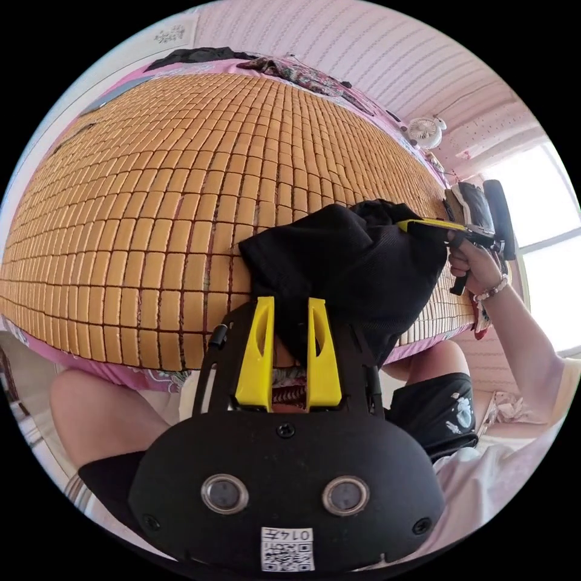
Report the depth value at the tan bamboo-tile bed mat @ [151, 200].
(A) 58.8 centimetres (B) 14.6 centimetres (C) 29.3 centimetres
B
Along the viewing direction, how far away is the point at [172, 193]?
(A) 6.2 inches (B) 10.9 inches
A
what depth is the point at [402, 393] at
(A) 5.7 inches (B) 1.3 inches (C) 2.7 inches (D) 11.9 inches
D
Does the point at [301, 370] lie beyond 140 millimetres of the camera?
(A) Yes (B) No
A
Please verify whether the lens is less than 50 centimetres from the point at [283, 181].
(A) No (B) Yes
B
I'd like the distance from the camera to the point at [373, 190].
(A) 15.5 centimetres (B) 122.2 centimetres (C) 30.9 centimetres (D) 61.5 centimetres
C
